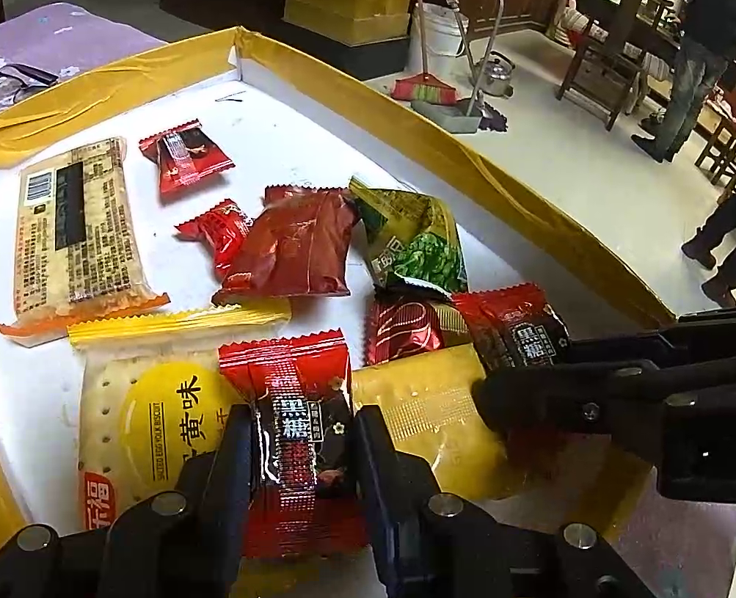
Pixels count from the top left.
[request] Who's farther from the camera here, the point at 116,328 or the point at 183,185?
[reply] The point at 183,185.
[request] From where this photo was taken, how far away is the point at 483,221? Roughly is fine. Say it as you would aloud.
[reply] Twenty-one centimetres.
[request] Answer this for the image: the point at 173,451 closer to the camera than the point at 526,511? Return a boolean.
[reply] True
